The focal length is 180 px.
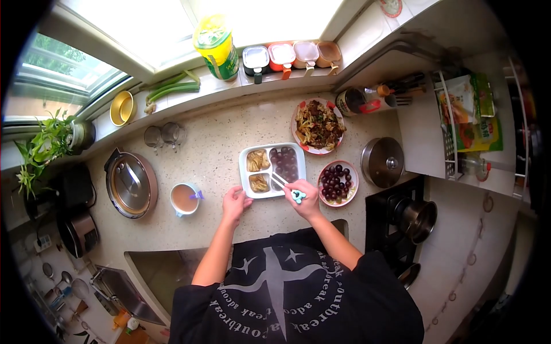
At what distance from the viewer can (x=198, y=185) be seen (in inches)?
25.22

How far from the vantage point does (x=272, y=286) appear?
287 mm

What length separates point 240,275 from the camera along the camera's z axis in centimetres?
38.9

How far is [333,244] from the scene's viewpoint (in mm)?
441

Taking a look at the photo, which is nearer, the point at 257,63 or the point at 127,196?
the point at 257,63

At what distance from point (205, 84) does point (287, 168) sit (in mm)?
399

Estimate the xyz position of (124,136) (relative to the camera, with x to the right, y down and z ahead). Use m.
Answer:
(-0.592, -0.129, 0.529)

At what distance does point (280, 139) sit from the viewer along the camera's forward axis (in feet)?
2.117

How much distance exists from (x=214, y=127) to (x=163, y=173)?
0.284 m

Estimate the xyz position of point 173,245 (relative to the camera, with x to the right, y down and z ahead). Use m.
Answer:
(-0.435, 0.349, 0.655)

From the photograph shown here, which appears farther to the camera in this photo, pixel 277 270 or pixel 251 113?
pixel 251 113

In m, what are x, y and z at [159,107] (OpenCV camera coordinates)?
(-0.351, -0.192, 0.457)

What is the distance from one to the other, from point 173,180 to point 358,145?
762 millimetres

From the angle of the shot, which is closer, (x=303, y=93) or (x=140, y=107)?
(x=140, y=107)

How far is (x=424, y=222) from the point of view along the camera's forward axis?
62.4cm

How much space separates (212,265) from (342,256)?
1.164ft

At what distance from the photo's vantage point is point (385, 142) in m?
0.616

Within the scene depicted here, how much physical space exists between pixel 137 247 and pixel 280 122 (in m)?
0.897

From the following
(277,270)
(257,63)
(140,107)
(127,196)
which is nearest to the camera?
(277,270)

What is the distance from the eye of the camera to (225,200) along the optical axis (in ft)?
1.899

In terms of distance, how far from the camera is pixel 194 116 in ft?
1.956

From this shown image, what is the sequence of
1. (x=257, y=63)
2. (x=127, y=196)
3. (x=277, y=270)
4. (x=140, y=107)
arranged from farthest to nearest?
1. (x=127, y=196)
2. (x=140, y=107)
3. (x=257, y=63)
4. (x=277, y=270)

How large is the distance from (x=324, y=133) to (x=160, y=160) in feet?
2.113
